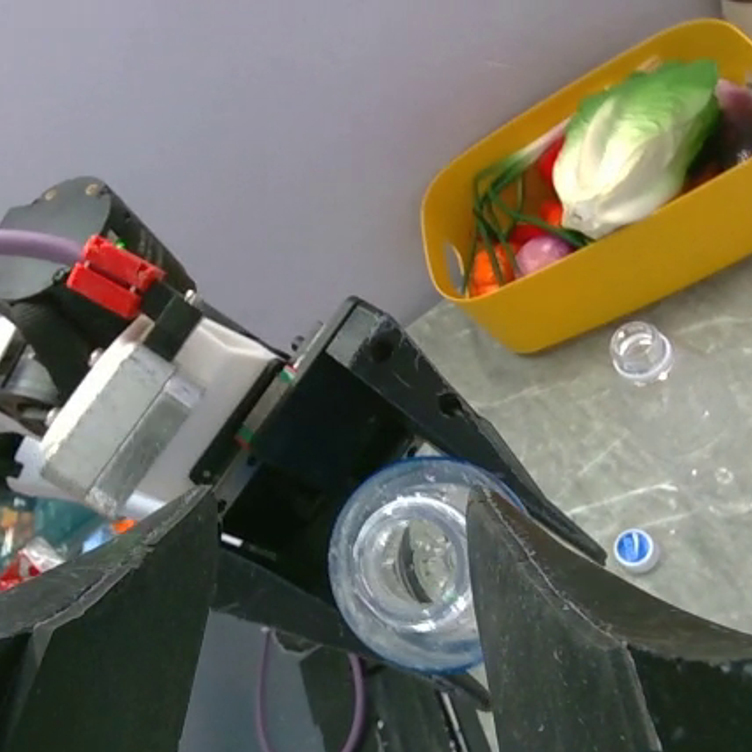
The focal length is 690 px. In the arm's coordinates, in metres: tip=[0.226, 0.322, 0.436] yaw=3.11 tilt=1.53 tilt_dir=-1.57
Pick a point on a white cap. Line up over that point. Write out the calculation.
White cap: pixel (635, 549)
Going straight down, the gripper lands at: (450, 579)
Gap right in the image ≈ -0.030 m (measured parallel to the ground, though from here the point appears right of the landing spot)
Gap up in the image ≈ 0.161 m
Image right, in the arm's axes = (cos(yaw), sin(yaw)) = (cos(3.11), sin(3.11)) = (-1.000, 0.032)
Image up, in the arm's axes = (-sin(yaw), cos(yaw)) = (-0.032, -1.000)
Move = gap right × image right + gap up × image up = -0.030 × (-1.000, 0.032) + 0.161 × (-0.032, -1.000) = (0.025, -0.162) m
New position = tip + move = (0.226, 0.322) + (0.025, -0.162) = (0.251, 0.160) m
Distance to move = √(0.025² + (-0.162)²) = 0.164 m
Lined up before the move (within 0.02 m)? 0.164 ≥ 0.02, so no
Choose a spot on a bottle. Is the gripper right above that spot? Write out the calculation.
Bottle: pixel (399, 540)
Going straight down, the gripper lands at: (450, 579)
Gap right in the image ≈ -0.013 m
Gap up in the image ≈ 0.014 m
Image right, in the arm's axes = (cos(yaw), sin(yaw)) = (cos(3.11), sin(3.11)) = (-1.000, 0.032)
Image up, in the arm's axes = (-sin(yaw), cos(yaw)) = (-0.032, -1.000)
Move = gap right × image right + gap up × image up = -0.013 × (-1.000, 0.032) + 0.014 × (-0.032, -1.000) = (0.013, -0.014) m
New position = tip + move = (0.226, 0.322) + (0.013, -0.014) = (0.239, 0.308) m
Distance to move = √(0.013² + (-0.014)²) = 0.019 m
Lined up (within 0.02 m)? 0.019 < 0.02, so yes
